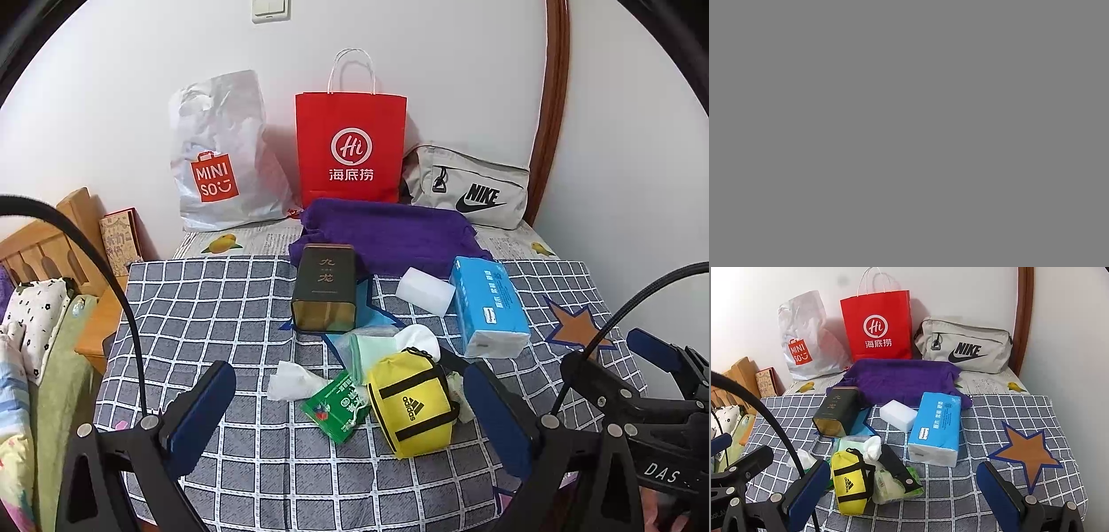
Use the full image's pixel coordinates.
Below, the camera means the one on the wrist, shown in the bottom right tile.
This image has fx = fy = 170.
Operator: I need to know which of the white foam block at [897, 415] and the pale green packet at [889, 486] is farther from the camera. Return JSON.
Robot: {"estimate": "white foam block"}
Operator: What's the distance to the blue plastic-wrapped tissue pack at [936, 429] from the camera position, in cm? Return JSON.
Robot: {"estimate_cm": 30.1}
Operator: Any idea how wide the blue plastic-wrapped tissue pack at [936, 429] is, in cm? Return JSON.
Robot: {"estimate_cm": 8.7}
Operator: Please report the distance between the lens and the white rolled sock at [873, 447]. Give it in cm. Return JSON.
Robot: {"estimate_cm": 29.8}
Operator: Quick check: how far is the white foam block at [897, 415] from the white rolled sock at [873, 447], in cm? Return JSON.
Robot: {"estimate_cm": 10.3}
